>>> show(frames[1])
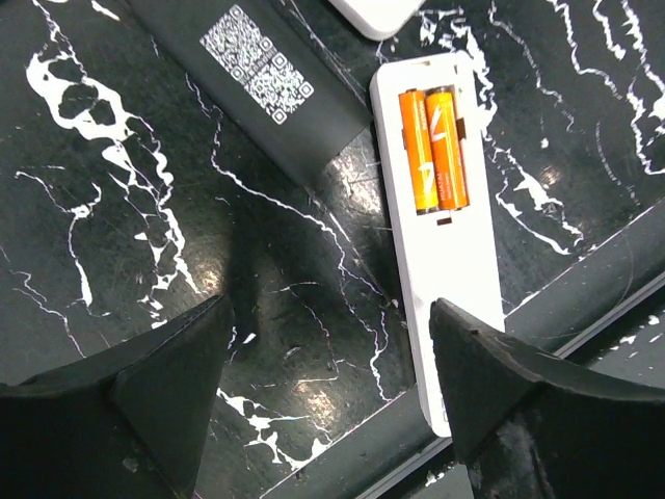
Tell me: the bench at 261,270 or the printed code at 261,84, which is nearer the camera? Should be the printed code.
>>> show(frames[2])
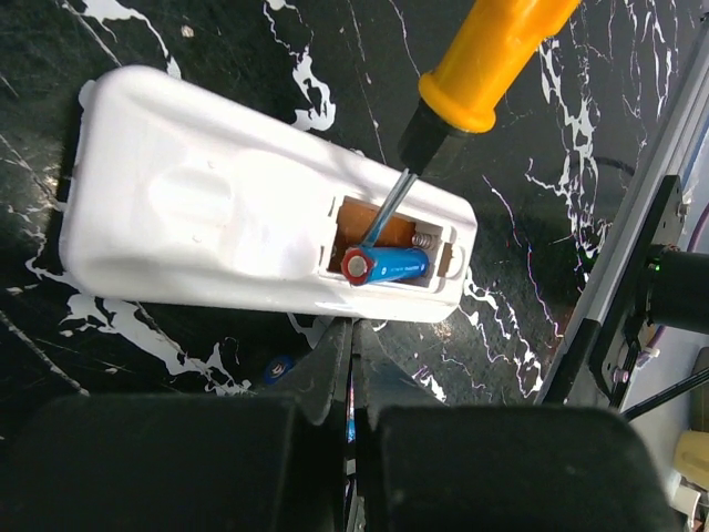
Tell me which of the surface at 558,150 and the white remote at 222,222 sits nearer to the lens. The white remote at 222,222, I think.
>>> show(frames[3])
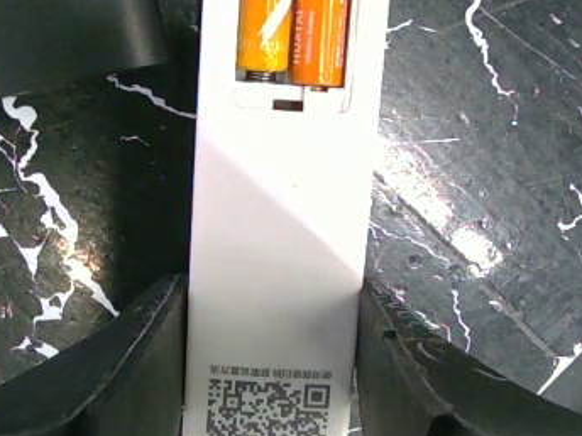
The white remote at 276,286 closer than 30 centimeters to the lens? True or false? True.
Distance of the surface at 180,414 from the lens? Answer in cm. About 13.0 centimeters.
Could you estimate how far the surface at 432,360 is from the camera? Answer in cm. The surface at 432,360 sits about 9.5 centimeters away.
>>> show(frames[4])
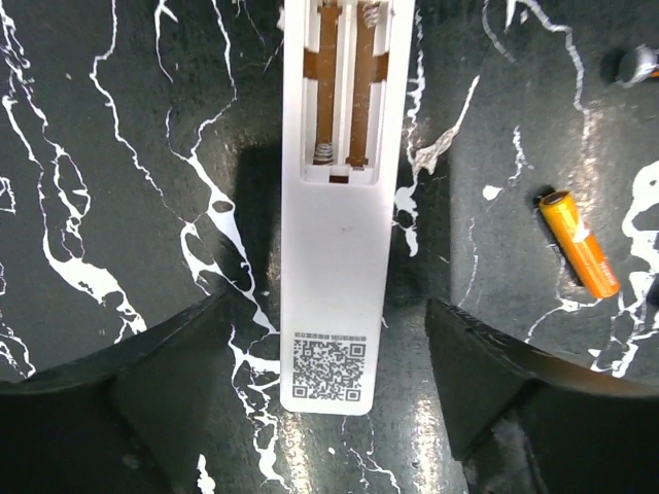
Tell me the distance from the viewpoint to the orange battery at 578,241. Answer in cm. 13.8 centimeters, roughly.
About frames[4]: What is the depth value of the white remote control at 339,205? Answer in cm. Roughly 12.5 centimeters.
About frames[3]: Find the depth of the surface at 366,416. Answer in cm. Around 12.0 centimeters.
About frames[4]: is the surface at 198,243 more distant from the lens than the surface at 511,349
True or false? True.
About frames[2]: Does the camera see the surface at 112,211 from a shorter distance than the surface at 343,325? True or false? True.
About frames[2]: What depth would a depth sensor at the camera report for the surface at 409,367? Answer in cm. It's about 9.6 centimeters away.
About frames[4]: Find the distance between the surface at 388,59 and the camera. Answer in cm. The camera is 11.2 centimeters from the surface at 388,59.
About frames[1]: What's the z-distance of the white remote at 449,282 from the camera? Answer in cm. The depth is 15.9 centimeters.
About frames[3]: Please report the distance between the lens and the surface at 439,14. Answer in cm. I'd say 14.7 centimeters.
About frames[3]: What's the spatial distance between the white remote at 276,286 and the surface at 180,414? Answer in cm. Best guess: 3.2 centimeters.
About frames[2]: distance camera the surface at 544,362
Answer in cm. Close to 27.3 centimeters.
